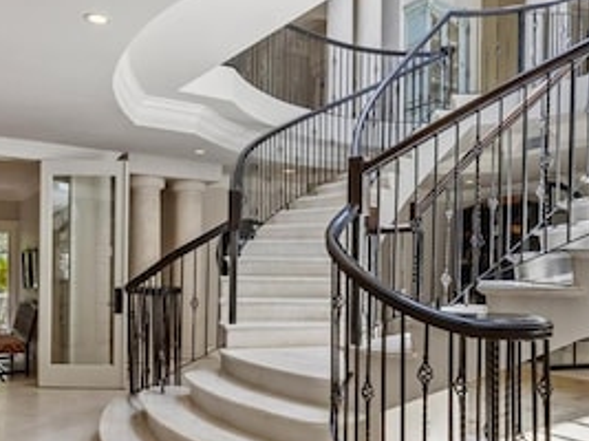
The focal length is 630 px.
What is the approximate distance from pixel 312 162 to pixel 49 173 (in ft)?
8.80

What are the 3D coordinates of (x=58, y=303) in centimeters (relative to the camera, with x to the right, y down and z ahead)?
(-246, 87, 646)

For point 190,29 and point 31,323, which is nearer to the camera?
point 190,29

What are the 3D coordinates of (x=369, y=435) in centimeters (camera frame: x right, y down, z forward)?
(34, 99, 286)

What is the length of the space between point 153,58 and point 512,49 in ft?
22.9

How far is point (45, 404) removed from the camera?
5532 millimetres

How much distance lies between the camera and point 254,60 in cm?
762

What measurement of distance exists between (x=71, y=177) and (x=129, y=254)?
3.33ft

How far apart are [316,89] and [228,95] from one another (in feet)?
11.1

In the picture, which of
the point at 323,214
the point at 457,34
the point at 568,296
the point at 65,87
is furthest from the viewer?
the point at 457,34

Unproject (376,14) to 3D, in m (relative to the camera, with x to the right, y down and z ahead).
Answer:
(1.03, -2.62, 8.42)

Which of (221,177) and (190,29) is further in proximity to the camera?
(221,177)

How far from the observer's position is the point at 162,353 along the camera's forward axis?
4919 mm

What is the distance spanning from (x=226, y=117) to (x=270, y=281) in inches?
74.2

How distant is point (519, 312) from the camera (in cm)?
314

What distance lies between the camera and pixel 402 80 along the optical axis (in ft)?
20.9

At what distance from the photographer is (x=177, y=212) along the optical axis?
764cm

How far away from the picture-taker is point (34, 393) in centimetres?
602

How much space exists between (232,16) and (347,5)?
197 inches

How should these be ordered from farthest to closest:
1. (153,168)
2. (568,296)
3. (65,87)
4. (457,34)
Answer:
(457,34) > (153,168) > (65,87) > (568,296)

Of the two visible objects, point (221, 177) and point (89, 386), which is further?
point (221, 177)

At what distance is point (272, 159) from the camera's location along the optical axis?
6481 millimetres

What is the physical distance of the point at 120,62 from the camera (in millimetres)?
3973
